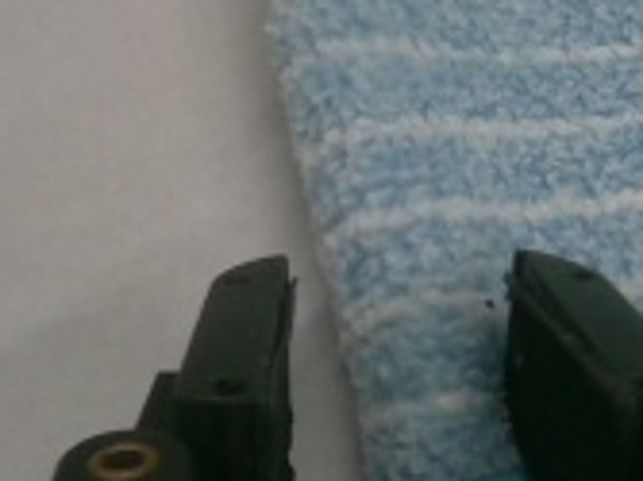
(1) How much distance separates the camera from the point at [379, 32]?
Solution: approx. 13 centimeters
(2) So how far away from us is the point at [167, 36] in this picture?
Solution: approx. 15 centimeters
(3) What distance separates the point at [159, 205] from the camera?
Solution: approx. 13 centimeters
